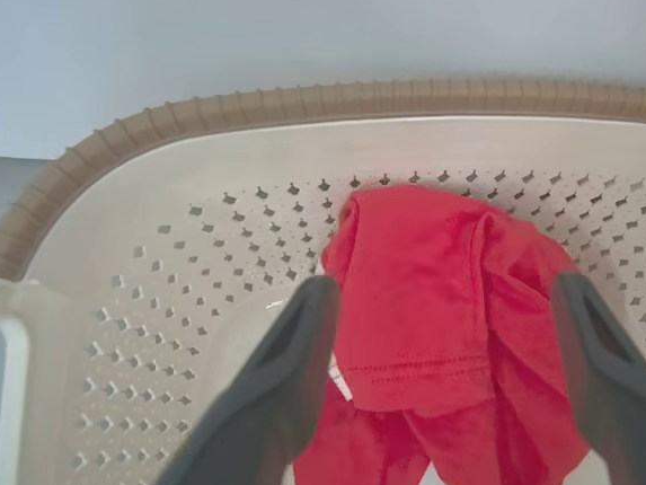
Q: Estimate the distance from the camera to the spot at pixel x=580, y=61. (in cm)
A: 21.0
Q: Estimate the distance from the camera to the spot at pixel x=586, y=67. (in cm)
A: 21.4
Q: Estimate the distance from the camera to the spot at pixel x=459, y=14. (in cm)
A: 19.6
Q: Estimate the distance from the camera to the spot at pixel x=383, y=59. (in cm)
A: 22.6
Q: Estimate the distance from the camera to the spot at pixel x=283, y=71. (in cm)
A: 24.5
Q: Estimate the distance from the camera to the spot at pixel x=161, y=12. (in cm)
A: 22.0
Q: What is the depth value of the spot at pixel x=49, y=102? (in cm)
A: 29.6
